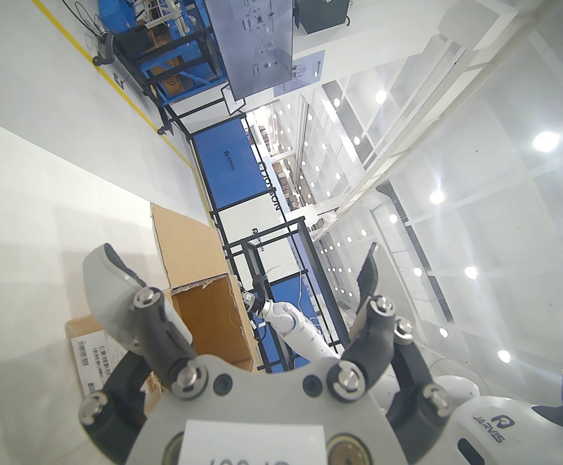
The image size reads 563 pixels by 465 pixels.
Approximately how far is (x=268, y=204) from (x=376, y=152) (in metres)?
3.141

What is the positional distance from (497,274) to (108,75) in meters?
6.760

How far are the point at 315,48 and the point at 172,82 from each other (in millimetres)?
2165

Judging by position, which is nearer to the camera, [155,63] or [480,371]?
[155,63]

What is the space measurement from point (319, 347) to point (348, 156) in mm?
5233

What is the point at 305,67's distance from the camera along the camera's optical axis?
3.268m

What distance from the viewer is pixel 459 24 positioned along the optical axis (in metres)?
2.939

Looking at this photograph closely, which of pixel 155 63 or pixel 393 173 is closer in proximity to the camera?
pixel 155 63

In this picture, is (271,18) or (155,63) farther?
(155,63)

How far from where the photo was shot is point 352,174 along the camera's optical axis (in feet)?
17.202

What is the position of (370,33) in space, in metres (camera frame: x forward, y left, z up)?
(3.046, -1.574, 3.157)

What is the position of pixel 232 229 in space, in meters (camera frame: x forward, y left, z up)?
(3.492, 0.596, 0.113)

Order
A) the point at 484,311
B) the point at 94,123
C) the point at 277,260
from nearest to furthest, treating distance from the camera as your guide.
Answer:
the point at 94,123 < the point at 277,260 < the point at 484,311

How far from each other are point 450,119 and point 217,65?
4818 mm

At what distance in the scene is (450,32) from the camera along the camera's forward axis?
3.124 metres

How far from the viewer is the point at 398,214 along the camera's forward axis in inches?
207.06

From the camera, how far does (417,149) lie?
4397 millimetres

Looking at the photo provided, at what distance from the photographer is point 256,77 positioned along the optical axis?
2517 mm

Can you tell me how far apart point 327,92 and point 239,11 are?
3143mm

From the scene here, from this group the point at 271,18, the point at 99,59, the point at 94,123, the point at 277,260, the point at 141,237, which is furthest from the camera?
the point at 277,260

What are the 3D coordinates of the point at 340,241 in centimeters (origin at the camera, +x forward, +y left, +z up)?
(616.2, -208.6, -14.7)

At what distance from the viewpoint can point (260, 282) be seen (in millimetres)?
1141

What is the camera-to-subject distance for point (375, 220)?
18.396ft
